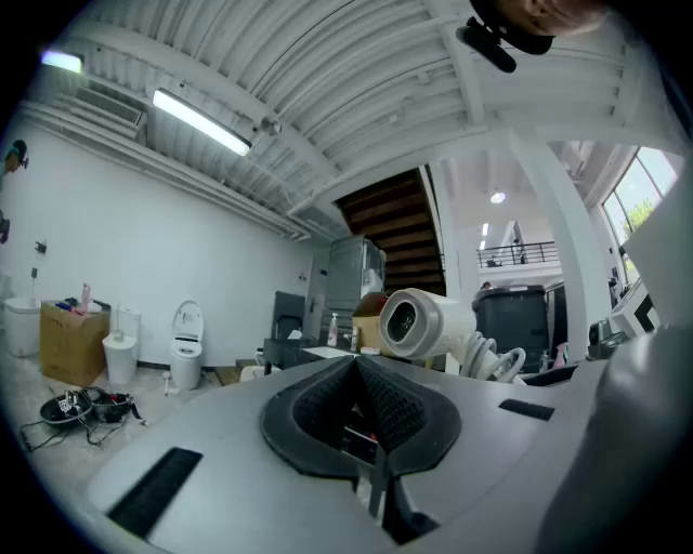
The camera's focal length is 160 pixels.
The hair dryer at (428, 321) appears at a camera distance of 5.0 inches.
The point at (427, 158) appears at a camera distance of 53.9 inches.
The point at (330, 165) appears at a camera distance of 70.8 inches.
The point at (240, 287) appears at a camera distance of 90.1 inches.
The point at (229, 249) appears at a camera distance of 85.4 inches.
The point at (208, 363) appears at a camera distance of 68.6 inches.
